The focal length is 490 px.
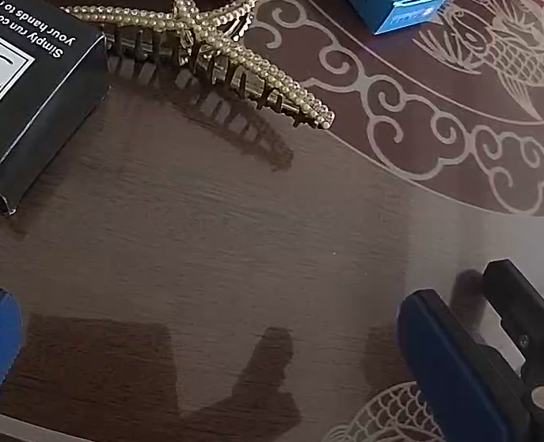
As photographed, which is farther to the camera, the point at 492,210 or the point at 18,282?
the point at 492,210

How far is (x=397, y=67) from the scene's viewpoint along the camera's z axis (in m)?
0.21

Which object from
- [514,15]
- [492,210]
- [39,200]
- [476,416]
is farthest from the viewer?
[514,15]

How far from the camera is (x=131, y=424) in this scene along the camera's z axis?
13.6 cm

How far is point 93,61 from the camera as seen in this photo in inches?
5.25

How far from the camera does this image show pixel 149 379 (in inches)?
5.57

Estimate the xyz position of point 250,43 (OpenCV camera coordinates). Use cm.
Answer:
(-0.8, -7.1, 18.7)

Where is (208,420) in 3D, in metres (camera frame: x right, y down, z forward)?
(-0.018, 0.063, 0.144)

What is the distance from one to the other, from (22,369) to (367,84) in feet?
0.56

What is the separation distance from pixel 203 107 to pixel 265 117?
2.4 centimetres

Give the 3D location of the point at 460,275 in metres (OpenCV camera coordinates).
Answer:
(0.077, 0.023, 0.188)

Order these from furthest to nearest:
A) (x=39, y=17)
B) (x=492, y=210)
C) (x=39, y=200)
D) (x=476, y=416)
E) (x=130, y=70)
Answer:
(x=492, y=210) > (x=130, y=70) > (x=39, y=200) > (x=39, y=17) > (x=476, y=416)

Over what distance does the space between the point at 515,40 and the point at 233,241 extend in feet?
0.69

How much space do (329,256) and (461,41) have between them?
0.14 meters

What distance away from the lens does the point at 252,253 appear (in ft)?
0.54

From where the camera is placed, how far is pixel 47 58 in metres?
0.12

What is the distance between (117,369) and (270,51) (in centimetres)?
13.2

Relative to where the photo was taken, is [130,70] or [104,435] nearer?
[104,435]

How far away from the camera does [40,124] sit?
12.3 centimetres

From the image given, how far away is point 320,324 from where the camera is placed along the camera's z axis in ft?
0.54

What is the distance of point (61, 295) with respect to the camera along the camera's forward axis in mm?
139

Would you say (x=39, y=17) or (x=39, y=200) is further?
(x=39, y=200)

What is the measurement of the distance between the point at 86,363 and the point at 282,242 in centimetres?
7.6
